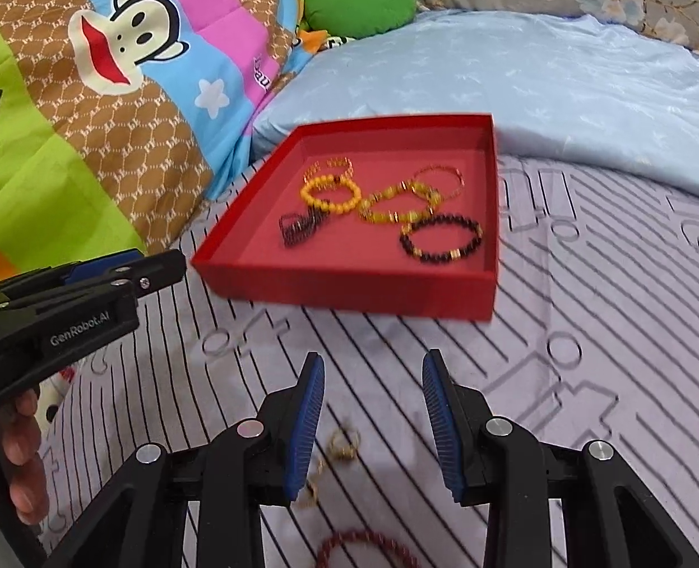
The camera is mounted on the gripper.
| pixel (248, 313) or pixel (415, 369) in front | pixel (415, 369) |
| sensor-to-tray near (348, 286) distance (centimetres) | 23.3 |
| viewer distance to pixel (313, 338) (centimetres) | 25.3 |
